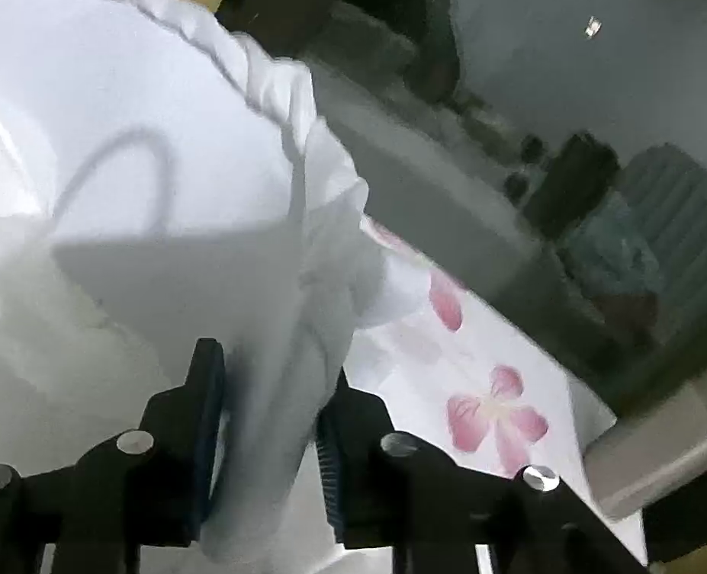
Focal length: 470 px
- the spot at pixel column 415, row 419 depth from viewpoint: 226 mm
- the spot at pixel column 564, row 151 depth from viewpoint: 547 mm
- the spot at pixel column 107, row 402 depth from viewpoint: 132 mm
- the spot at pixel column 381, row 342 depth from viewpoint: 252 mm
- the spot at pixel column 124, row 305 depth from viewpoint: 153 mm
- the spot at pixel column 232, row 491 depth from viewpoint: 87 mm
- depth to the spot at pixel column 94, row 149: 158 mm
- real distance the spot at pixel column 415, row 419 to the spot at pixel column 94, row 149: 190 mm
